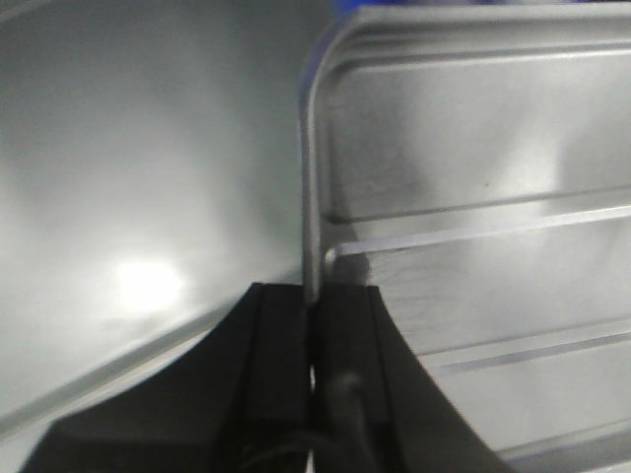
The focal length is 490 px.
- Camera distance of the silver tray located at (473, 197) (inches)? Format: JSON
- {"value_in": 5.5}
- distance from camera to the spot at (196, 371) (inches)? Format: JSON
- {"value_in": 3.0}
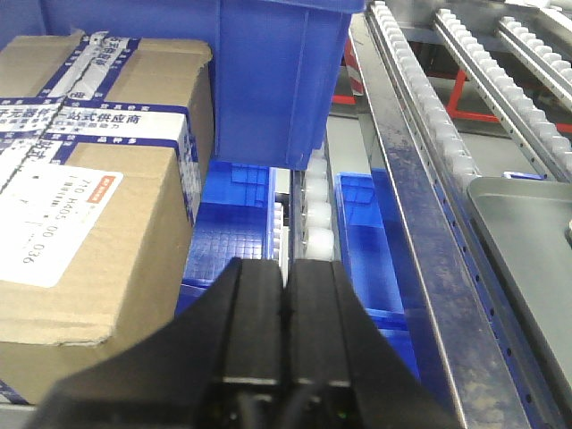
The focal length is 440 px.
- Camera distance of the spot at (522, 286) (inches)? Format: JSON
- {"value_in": 13.7}
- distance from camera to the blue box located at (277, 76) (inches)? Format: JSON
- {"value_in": 13.7}
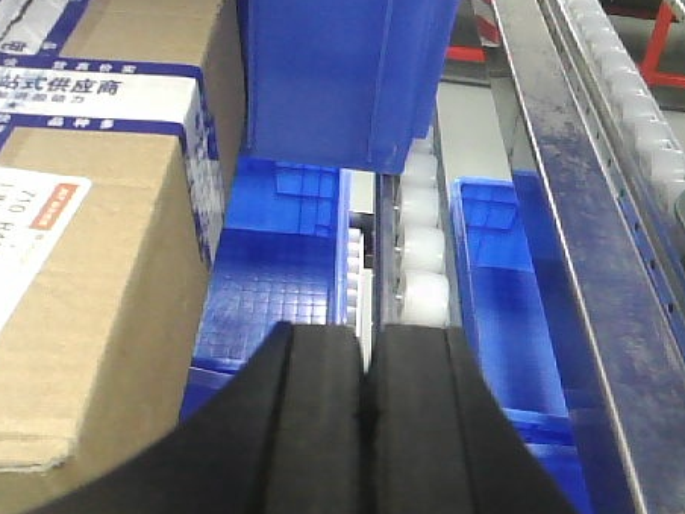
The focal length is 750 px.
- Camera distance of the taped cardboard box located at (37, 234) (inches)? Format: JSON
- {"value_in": 8.9}
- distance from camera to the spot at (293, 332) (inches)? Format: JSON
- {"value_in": 4.5}
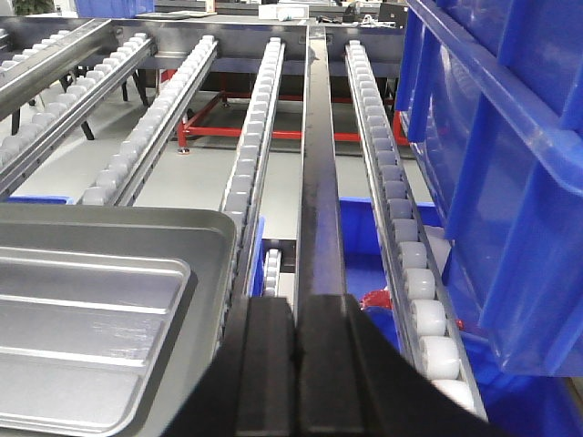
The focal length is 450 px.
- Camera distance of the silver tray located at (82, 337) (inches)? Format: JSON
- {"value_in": 12.0}
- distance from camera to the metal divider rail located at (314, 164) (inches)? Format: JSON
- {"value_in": 20.4}
